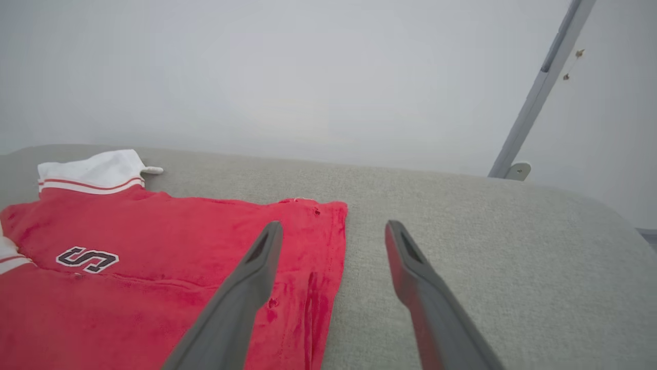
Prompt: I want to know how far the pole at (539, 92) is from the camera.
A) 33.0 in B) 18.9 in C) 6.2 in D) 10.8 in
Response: B)

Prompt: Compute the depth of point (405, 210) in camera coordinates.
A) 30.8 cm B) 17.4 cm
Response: A)

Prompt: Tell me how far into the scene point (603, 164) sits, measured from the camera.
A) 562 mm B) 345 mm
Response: A)

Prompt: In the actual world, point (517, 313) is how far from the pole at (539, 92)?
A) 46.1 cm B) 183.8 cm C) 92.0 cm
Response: A)

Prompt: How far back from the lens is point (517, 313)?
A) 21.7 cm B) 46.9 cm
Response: A)

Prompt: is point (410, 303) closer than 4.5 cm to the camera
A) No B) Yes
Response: A)

